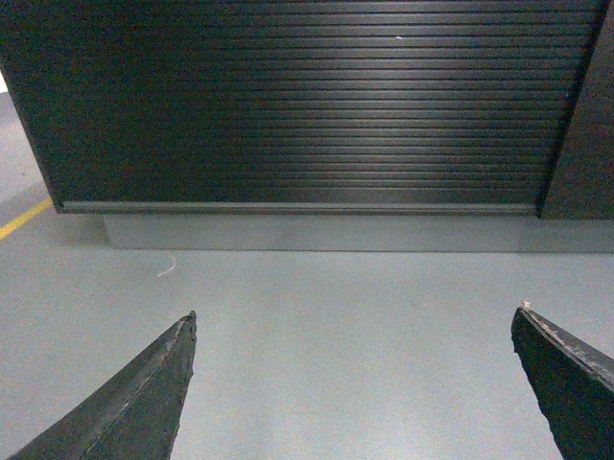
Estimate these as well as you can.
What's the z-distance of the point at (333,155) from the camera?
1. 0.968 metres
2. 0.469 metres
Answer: 1. 0.968 metres
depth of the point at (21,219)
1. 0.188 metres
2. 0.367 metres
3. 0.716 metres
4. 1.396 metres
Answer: 4. 1.396 metres
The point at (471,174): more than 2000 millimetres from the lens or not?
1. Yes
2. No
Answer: 2. No
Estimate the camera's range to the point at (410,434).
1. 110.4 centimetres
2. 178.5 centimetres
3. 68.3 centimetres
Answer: 3. 68.3 centimetres
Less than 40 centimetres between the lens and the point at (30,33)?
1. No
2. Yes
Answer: 1. No
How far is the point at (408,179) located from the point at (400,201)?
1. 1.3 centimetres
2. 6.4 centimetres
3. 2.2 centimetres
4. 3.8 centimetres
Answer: 2. 6.4 centimetres
